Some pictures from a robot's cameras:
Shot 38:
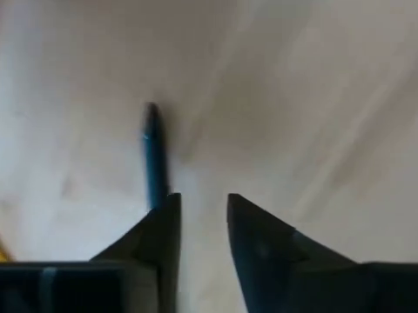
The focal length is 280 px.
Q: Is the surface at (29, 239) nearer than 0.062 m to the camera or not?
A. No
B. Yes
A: A
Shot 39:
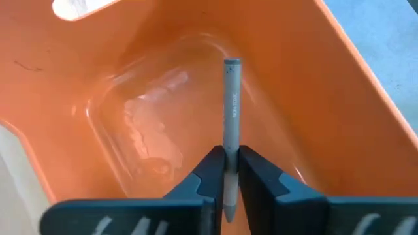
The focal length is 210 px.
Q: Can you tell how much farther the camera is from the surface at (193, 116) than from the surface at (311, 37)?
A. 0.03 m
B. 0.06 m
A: B
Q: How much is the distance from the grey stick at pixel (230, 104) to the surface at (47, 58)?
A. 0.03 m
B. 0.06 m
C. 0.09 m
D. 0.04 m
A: C
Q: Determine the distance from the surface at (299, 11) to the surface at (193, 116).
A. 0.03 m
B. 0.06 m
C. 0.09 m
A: C
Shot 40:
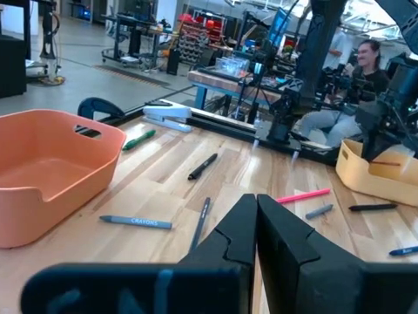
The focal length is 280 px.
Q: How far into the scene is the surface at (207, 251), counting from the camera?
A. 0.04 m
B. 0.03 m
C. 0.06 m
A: C
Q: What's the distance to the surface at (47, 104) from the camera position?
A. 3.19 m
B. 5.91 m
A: A
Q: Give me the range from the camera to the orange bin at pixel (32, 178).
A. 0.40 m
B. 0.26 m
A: A
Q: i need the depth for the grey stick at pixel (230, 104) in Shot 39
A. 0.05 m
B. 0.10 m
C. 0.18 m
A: B
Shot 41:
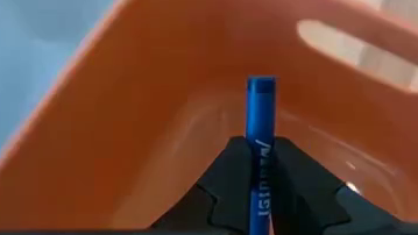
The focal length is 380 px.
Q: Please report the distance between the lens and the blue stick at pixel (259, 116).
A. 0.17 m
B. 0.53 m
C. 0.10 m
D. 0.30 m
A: C
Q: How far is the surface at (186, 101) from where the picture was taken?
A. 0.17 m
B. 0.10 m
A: A
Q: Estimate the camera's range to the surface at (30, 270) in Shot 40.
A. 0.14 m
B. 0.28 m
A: B
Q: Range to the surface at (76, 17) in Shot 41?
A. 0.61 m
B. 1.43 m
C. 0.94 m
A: C
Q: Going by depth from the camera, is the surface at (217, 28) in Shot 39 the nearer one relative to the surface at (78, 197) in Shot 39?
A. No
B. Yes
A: A
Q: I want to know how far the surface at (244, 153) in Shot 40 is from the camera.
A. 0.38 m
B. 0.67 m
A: B
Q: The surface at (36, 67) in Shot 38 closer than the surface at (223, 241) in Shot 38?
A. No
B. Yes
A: B
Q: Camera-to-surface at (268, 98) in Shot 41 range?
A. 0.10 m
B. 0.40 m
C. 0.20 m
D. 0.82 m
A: A
